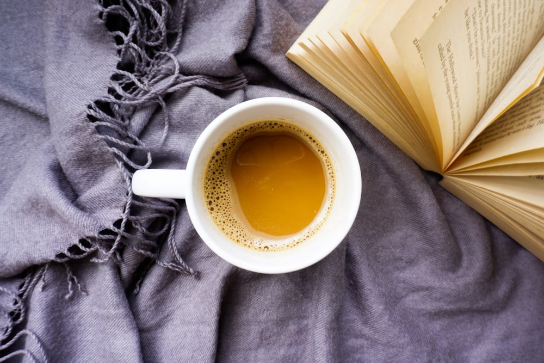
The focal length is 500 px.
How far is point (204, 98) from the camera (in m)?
0.29
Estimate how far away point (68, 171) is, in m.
0.29
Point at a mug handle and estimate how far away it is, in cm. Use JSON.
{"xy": [160, 183], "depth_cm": 25.1}
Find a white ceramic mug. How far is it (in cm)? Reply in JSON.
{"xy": [201, 159], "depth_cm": 25.7}
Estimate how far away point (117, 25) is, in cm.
29.4
